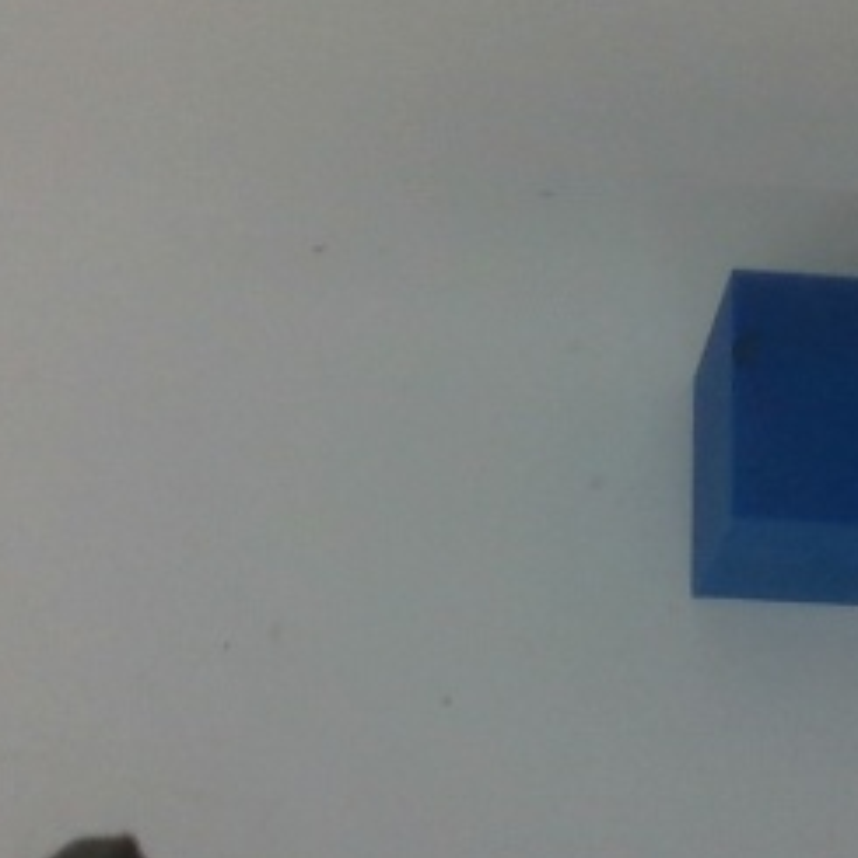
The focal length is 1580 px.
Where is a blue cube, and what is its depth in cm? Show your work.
Location: (849, 425)
Opposite edges: (839, 600), (857, 279)
Apparent size = sqrt((857 - 839)^2 + (600 - 279)^2) = 322 px
True size ≈ 6.6 cm
Distance = focal length * true size / apparent size = 1580 * 6.6 / 322 = 32.4 cm
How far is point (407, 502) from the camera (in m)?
0.335
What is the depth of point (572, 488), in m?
0.340
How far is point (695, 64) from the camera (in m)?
0.381
